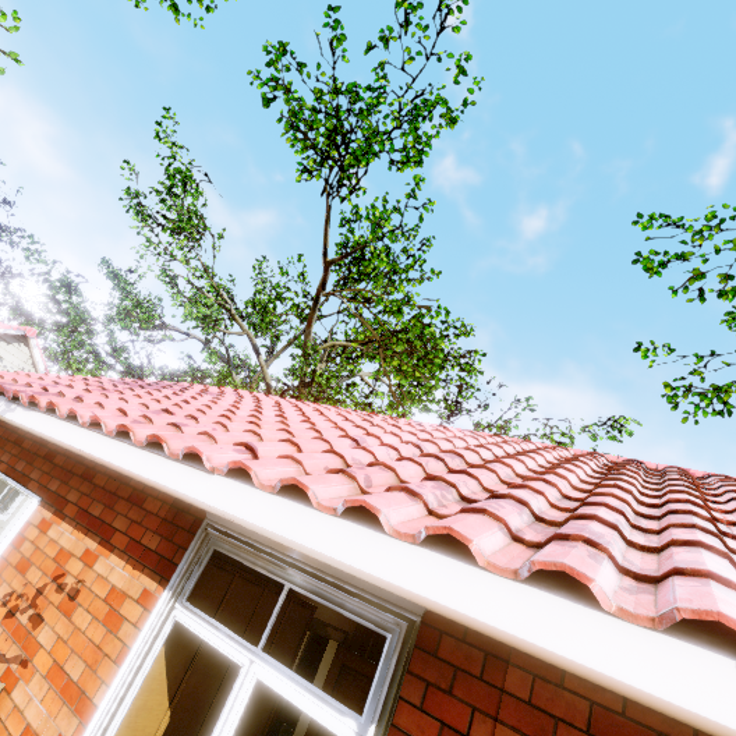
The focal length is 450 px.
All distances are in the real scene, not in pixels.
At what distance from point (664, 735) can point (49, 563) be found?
4859 mm

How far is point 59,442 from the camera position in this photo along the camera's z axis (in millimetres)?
4643

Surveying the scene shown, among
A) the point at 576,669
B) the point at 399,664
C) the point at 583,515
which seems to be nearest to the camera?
the point at 576,669

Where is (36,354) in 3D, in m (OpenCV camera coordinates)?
(-11.35, -0.44, 14.53)

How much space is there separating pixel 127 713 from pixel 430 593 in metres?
2.82

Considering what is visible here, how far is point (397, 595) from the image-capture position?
2.78m

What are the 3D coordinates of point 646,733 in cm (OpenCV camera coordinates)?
(120, 160, 209)

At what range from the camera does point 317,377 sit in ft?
46.3

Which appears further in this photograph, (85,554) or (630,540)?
(85,554)

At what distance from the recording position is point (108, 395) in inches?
236

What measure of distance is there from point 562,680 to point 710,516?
6.34 feet

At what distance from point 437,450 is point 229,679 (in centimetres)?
308

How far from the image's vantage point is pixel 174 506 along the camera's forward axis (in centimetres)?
398

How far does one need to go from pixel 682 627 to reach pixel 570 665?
1.55 feet

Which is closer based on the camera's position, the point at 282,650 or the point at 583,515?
the point at 583,515

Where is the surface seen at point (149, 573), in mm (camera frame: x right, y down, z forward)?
(-1823, 1708, 3657)

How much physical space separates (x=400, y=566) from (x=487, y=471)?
2000mm

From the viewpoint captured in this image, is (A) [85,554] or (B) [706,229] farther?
(B) [706,229]

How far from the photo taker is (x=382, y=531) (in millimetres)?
2457

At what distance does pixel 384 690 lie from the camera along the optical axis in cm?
253

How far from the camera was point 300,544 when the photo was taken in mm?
2613

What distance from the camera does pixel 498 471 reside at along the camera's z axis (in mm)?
4147

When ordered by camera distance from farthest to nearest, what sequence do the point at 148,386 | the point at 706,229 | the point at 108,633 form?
the point at 148,386 > the point at 706,229 > the point at 108,633
